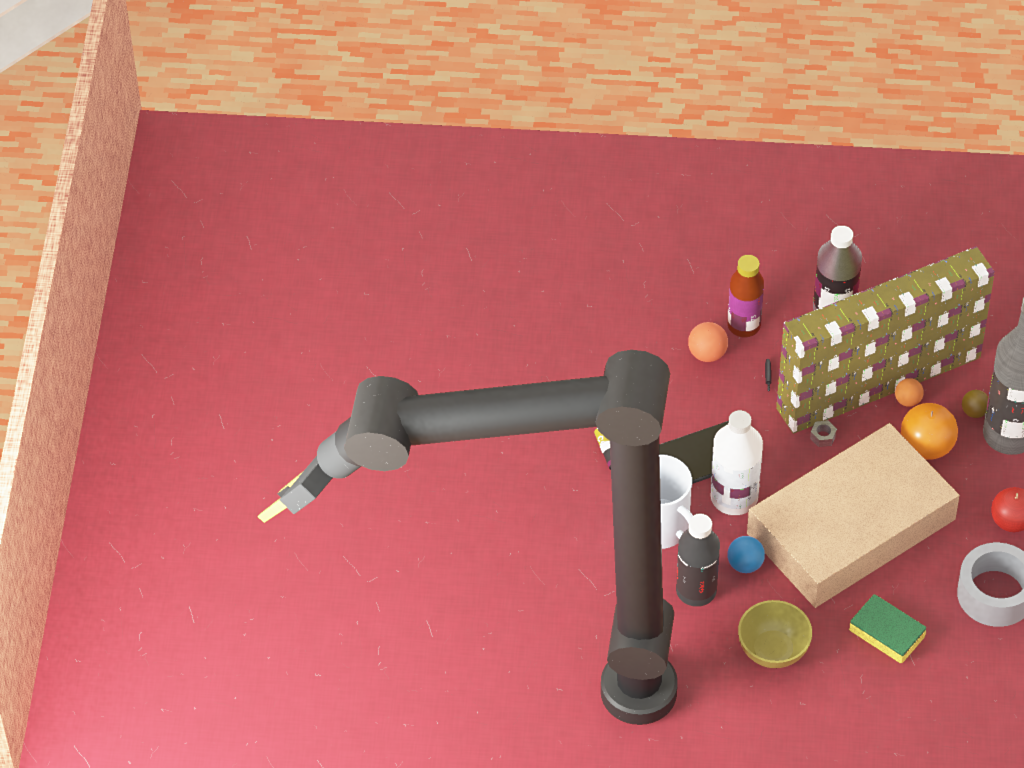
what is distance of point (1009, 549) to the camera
About 4.7 m.

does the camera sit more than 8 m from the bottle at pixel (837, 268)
no

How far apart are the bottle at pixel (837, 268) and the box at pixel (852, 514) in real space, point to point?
0.4 m

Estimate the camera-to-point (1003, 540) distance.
Roughly 4.7 m.

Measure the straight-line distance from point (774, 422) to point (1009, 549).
roughly 0.4 m

